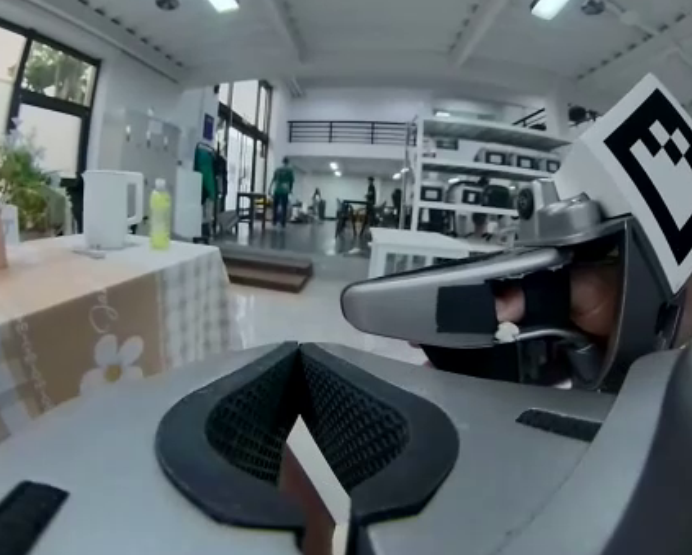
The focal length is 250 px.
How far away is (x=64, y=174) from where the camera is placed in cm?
141.2

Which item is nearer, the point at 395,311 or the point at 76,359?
the point at 395,311

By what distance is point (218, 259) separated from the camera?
0.760m

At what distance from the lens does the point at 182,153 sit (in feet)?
9.253

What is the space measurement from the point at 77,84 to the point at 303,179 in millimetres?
4092

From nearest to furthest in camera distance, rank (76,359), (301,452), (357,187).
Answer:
1. (76,359)
2. (301,452)
3. (357,187)

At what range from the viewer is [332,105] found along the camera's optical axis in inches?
162.61

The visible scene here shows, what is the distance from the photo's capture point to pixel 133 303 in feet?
1.316

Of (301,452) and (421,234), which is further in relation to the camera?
(421,234)

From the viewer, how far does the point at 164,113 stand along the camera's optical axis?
2.331 meters

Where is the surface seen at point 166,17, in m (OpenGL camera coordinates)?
(-1.754, 2.648, -1.214)

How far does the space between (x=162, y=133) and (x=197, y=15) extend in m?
1.415

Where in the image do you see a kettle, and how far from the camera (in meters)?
(107, 207), 0.508 meters

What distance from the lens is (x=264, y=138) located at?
161.86 inches

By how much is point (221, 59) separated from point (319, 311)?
3533 mm

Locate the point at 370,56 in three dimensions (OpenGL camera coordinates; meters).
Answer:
(0.423, 2.555, -2.246)

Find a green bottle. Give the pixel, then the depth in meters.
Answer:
(156, 213), 0.594 meters

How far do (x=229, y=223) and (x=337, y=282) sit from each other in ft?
7.880

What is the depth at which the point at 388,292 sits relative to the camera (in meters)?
0.120
